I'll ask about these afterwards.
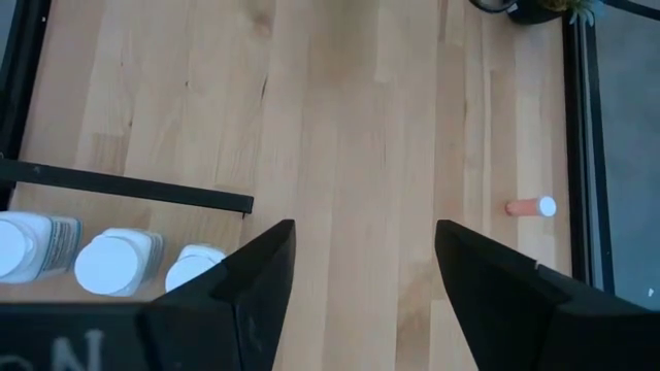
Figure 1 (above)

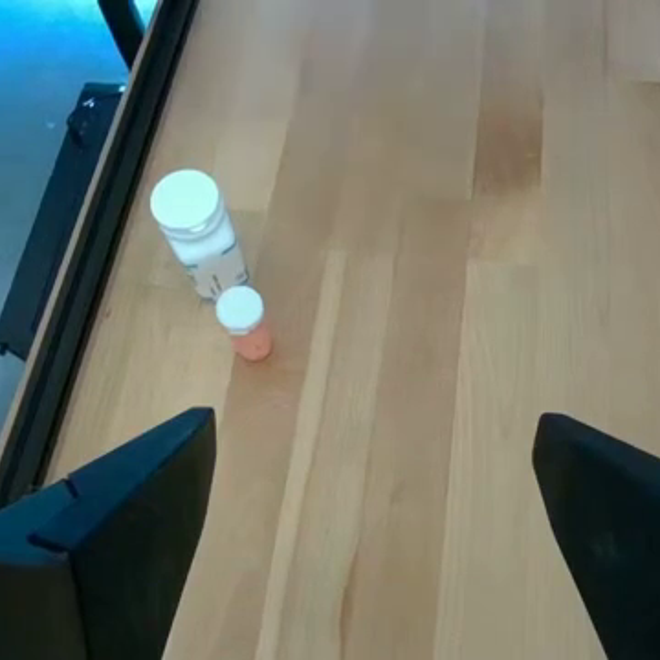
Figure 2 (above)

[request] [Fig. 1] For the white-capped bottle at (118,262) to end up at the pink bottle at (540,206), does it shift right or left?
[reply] right
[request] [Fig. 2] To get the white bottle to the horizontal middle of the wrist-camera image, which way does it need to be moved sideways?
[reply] right
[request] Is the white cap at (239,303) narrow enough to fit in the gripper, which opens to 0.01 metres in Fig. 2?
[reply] no
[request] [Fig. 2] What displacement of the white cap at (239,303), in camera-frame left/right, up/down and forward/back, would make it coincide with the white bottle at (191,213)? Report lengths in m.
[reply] left: 0.026 metres; up: 0.050 metres; back: 0.002 metres
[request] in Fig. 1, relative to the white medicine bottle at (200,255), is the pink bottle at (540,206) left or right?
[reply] right
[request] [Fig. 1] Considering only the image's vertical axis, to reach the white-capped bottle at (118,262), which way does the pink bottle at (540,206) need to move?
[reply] down
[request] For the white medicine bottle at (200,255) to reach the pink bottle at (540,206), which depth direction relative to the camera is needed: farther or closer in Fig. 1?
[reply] farther
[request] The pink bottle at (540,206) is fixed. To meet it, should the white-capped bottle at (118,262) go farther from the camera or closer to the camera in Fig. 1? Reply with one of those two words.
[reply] farther
